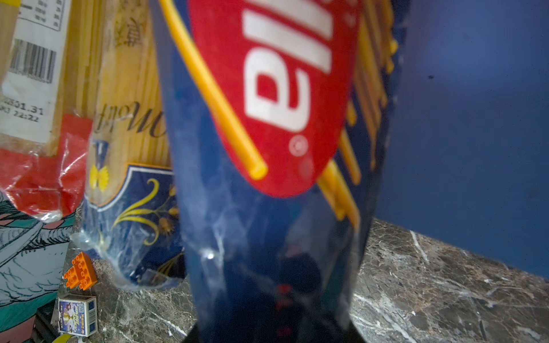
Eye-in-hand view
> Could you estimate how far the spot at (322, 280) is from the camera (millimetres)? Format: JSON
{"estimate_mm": 56}
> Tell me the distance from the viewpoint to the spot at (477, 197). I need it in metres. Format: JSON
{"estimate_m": 0.074}
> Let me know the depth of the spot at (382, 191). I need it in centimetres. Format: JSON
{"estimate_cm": 8.6}
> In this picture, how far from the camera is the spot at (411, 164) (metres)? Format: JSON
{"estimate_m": 0.082}
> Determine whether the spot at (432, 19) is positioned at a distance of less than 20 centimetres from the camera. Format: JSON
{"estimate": true}
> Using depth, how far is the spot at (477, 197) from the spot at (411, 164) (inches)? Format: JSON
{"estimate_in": 1.0}
